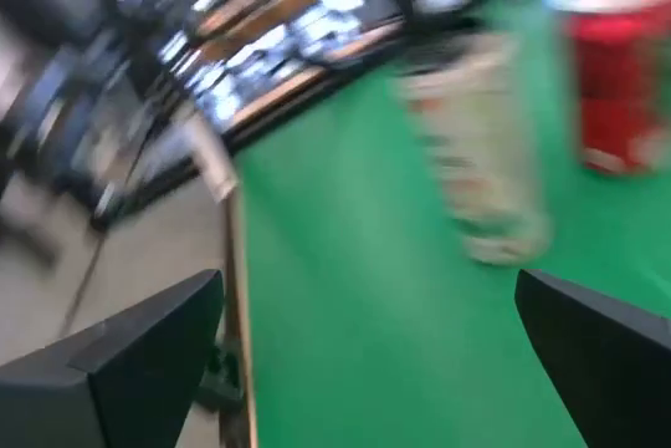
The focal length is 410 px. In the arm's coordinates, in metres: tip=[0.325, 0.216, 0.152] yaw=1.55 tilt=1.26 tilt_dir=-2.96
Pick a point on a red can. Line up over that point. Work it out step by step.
Red can: at (614, 29)
Spot straight below the gripper: below the picture
Offset right in the picture ≈ 0.134 m
Offset up in the picture ≈ 0.177 m
Picture right, in the arm's axes = (cos(yaw), sin(yaw)) = (cos(1.55), sin(1.55)) = (0.021, 1.000)
Picture up, in the arm's axes = (-sin(yaw), cos(yaw)) = (-1.000, 0.021)
Move = offset right · picture right + offset up · picture up = 0.134 · (0.021, 1.000) + 0.177 · (-1.000, 0.021) = (-0.174, 0.138) m
New position = tip + move = (0.325, 0.216) + (-0.174, 0.138) = (0.151, 0.354) m
Length of the move = √((-0.174)² + 0.138²) = 0.222 m
Lined up to begin with (within 0.02 m)? 0.222 ≥ 0.02, so no
